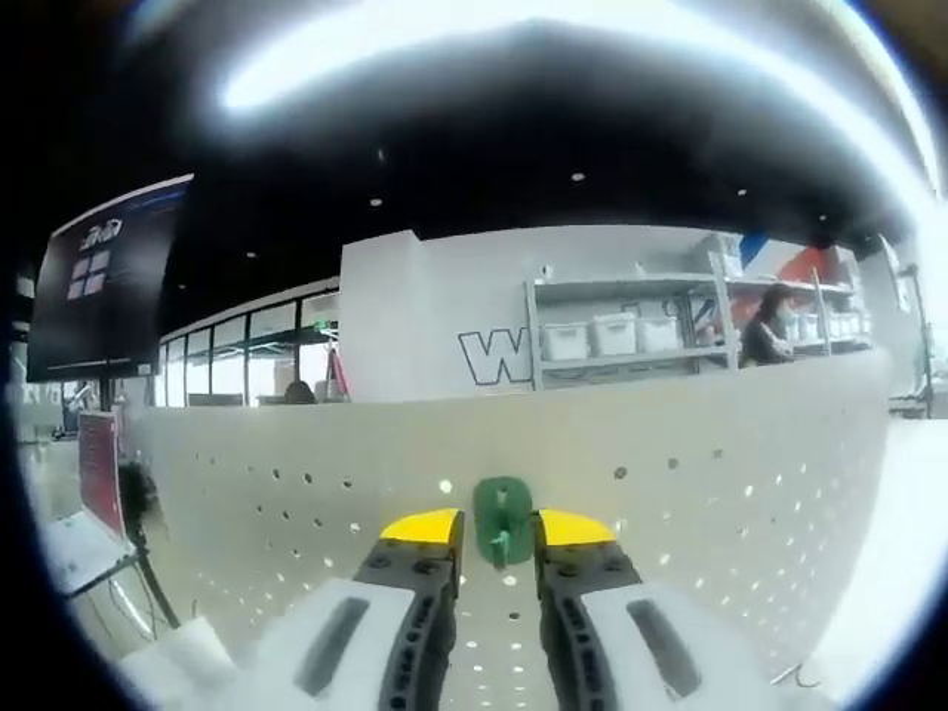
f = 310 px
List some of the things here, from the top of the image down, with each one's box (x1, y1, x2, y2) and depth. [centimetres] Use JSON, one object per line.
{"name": "gray metal shelf", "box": [533, 273, 714, 305], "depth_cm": 213.9}
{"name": "white storage bin", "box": [591, 313, 637, 356], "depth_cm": 193.9}
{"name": "white storage bin", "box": [635, 317, 683, 353], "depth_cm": 192.4}
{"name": "white storage bin", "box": [542, 321, 590, 360], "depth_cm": 200.4}

